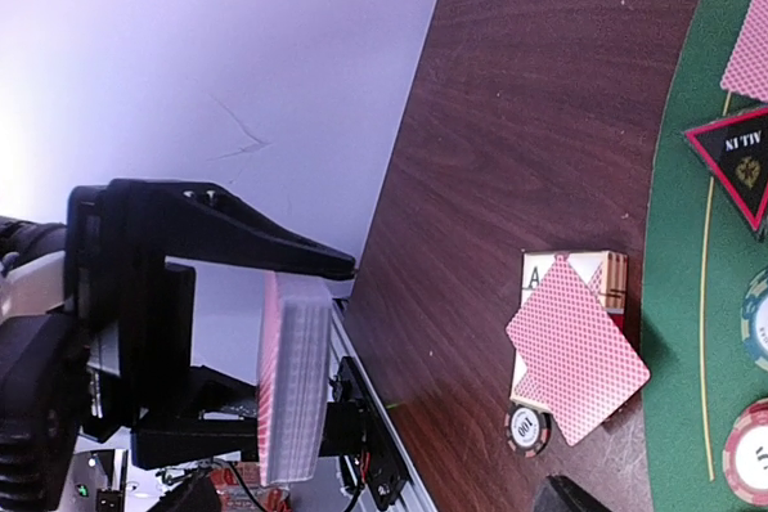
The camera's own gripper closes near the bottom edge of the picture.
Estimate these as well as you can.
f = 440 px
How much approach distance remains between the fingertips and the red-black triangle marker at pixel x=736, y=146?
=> Close to 0.09 meters.
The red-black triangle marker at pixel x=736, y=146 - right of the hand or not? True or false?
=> true
